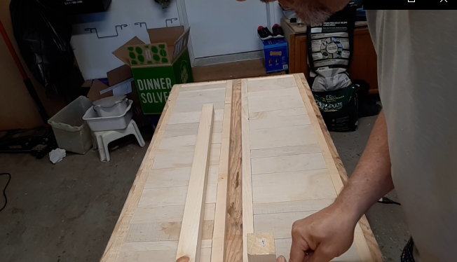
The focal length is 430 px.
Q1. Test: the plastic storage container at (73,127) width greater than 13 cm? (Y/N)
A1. Y

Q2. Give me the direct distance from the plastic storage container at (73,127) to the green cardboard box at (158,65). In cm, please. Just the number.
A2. 56.5

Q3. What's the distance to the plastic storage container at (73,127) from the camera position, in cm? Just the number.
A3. 222.2

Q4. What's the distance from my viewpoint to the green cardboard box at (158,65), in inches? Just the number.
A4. 82.7

